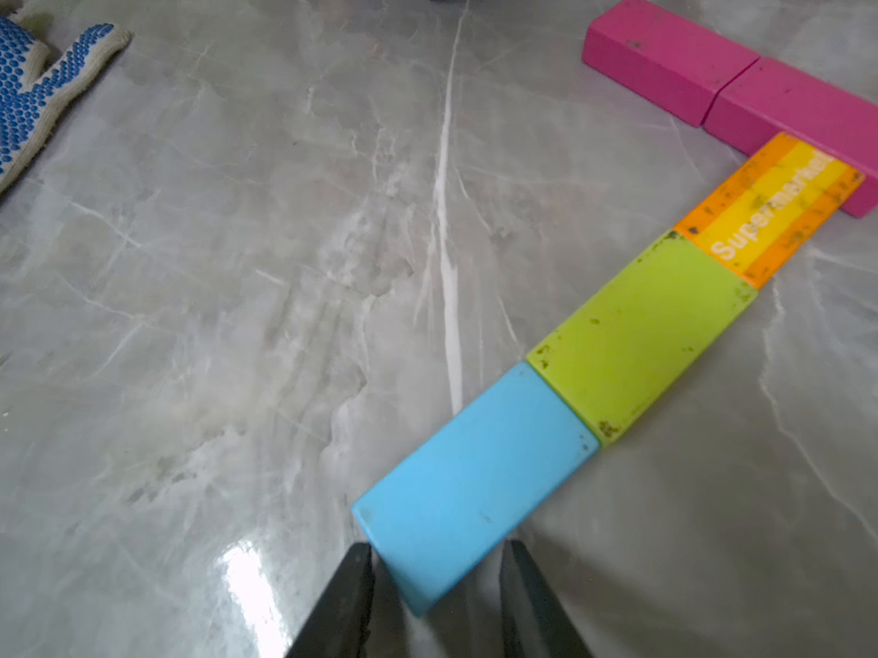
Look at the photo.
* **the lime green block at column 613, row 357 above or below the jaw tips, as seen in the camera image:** above
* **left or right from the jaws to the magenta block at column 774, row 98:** right
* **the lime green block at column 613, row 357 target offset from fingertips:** right: 4.7 centimetres, then up: 3.9 centimetres, then forward: 2.9 centimetres
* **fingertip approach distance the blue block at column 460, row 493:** 0.7 centimetres
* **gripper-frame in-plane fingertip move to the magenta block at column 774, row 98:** right: 11.7 centimetres, then up: 9.9 centimetres
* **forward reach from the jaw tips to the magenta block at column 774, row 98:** 9.5 centimetres
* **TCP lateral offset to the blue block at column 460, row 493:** right: 0.5 centimetres
